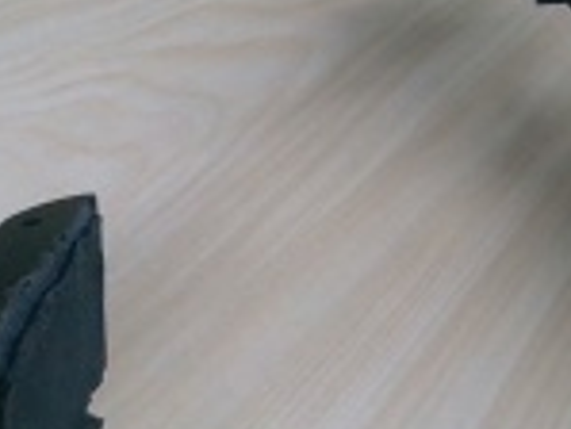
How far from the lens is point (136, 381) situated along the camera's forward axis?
0.649ft

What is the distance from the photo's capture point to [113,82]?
0.24 meters

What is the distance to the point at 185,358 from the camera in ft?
0.69

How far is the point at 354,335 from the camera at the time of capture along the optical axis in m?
0.24

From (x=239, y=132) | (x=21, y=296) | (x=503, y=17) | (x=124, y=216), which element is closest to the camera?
(x=21, y=296)

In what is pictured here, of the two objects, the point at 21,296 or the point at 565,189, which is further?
the point at 565,189

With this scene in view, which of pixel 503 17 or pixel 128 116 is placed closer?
pixel 128 116

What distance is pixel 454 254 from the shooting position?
0.951 feet

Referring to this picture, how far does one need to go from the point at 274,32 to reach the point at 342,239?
8.1 cm

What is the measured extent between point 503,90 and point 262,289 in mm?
185

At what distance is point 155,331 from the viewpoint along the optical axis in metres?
0.21

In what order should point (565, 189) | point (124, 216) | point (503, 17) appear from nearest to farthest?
point (124, 216), point (565, 189), point (503, 17)

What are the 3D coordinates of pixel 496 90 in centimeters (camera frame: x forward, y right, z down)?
(36.4, 9.2, -5.4)

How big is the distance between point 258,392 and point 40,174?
79mm

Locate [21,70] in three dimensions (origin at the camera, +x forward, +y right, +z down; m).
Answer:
(0.223, -0.071, -0.039)

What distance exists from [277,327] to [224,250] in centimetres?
2.6

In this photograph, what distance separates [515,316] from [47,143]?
0.17 m

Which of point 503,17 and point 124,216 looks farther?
point 503,17

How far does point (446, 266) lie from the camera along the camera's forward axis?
28.4 cm

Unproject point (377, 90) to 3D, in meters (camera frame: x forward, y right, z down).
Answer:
(0.311, 0.034, -0.047)

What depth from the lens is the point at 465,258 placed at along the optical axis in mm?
293

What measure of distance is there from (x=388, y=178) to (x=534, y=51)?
156 millimetres

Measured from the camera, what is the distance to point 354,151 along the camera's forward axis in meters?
0.29
